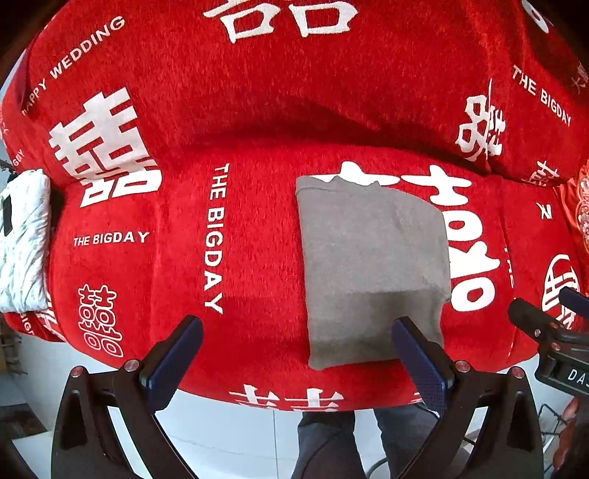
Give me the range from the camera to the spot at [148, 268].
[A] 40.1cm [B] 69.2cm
[A]
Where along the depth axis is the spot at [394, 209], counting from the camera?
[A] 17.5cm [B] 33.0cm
[B]
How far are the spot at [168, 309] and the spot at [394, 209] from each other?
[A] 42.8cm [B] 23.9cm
[A]
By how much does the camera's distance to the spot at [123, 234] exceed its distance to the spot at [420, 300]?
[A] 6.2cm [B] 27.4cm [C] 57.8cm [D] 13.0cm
[D]
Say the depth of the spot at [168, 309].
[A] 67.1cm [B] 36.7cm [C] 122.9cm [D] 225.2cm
[B]
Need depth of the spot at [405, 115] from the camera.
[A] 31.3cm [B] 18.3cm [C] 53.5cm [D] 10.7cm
[A]
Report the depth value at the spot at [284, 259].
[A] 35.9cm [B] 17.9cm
[A]
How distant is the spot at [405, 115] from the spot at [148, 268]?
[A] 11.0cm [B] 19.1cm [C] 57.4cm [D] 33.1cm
[C]
